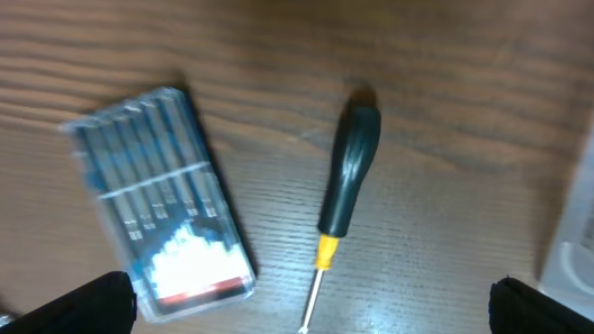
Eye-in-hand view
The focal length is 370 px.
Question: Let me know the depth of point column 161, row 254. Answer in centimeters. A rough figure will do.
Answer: That's 23 centimeters.

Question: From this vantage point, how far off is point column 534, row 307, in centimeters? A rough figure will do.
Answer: Close to 7 centimeters.

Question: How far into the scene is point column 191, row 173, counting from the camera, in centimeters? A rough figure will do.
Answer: About 22 centimeters from the camera.

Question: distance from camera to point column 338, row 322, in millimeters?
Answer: About 236 millimeters from the camera.

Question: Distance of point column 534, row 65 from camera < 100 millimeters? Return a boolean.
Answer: False

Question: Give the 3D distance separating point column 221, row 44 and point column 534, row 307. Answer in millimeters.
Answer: That's roughly 191 millimeters.

